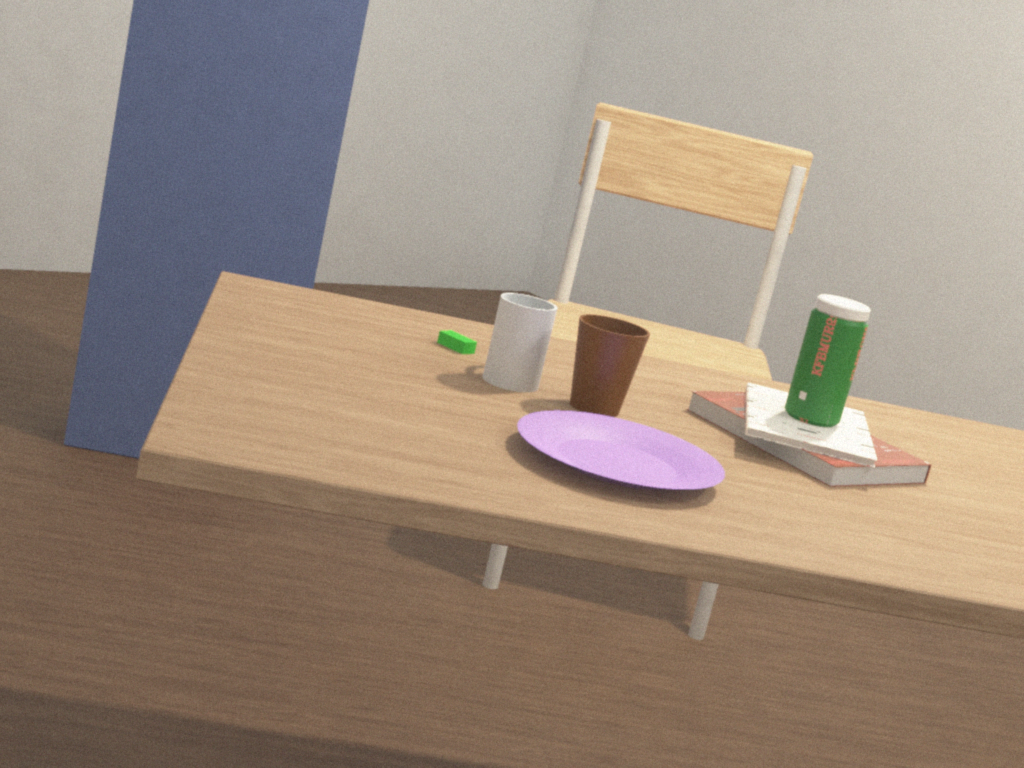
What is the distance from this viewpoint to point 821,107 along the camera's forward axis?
175.97 inches

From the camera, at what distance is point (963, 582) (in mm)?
1549

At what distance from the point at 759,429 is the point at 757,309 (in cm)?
128.6

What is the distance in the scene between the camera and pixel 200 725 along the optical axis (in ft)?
7.07

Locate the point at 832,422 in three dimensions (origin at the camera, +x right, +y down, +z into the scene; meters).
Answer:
(0.379, 0.046, 1.871)

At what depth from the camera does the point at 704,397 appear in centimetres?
192.5

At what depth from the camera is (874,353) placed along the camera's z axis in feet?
14.24

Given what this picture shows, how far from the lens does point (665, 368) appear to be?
6.998 feet

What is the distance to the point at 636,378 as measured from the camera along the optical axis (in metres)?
2.04

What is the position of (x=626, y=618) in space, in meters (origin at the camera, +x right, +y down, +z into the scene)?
(0.206, 0.422, 2.847)

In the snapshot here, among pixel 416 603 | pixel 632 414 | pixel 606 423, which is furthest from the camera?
pixel 416 603

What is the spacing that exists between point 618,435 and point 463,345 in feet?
0.99

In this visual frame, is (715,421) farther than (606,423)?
Yes

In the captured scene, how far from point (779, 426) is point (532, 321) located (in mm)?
311

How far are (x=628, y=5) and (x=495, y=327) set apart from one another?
3400mm

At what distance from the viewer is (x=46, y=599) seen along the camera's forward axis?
2.41m

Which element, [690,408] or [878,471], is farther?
[690,408]
